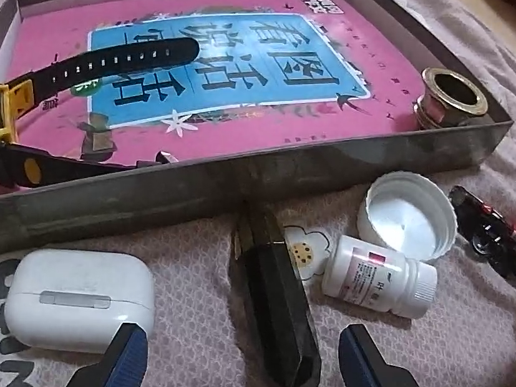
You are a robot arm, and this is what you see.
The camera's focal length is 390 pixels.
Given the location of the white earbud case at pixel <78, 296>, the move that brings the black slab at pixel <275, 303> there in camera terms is 0.07 m to the left, 0.00 m up and 0.01 m back.
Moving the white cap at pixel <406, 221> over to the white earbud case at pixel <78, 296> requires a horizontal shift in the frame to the left.
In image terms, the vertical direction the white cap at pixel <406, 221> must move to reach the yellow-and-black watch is up.
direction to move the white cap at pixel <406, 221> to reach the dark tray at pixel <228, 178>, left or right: left
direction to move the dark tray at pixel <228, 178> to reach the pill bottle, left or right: right
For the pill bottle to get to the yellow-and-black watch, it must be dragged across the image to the left.
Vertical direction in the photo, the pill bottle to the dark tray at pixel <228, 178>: up.
